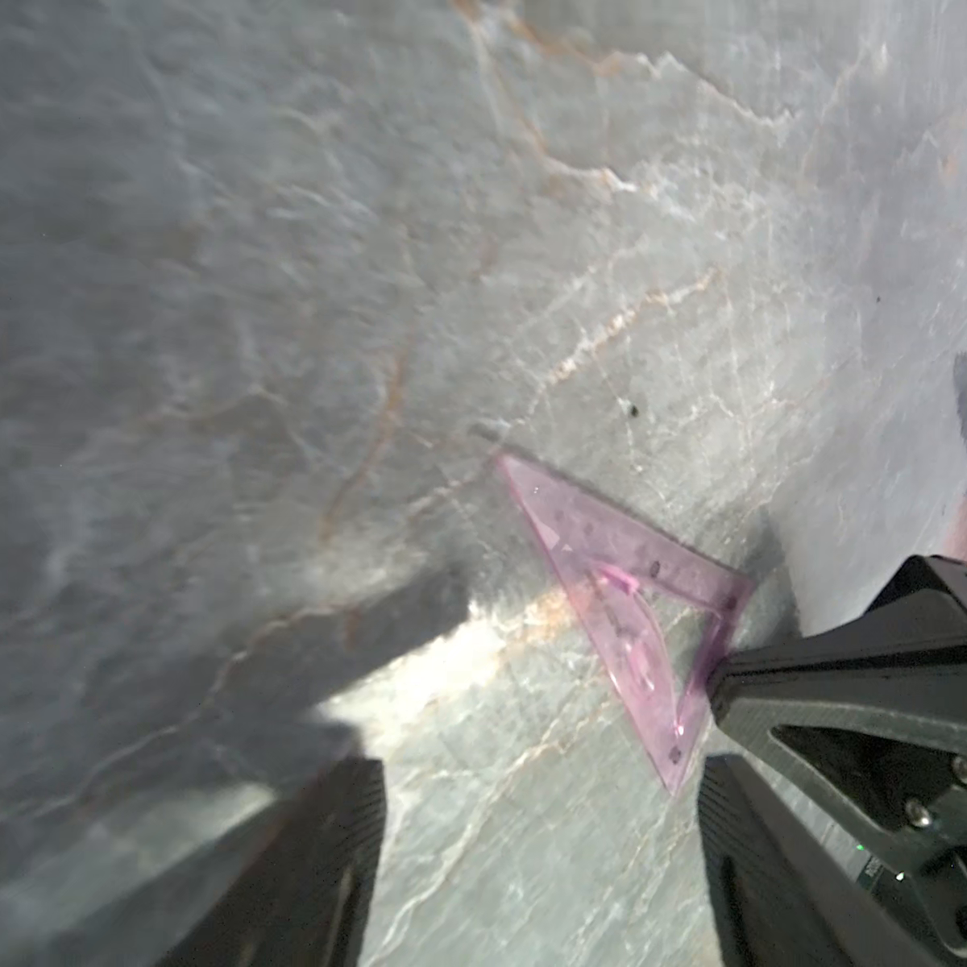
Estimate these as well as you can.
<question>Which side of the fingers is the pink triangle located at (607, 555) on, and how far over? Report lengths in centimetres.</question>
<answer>1.8 cm to the right</answer>
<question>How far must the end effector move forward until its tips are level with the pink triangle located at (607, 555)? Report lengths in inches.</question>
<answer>1.8 in</answer>
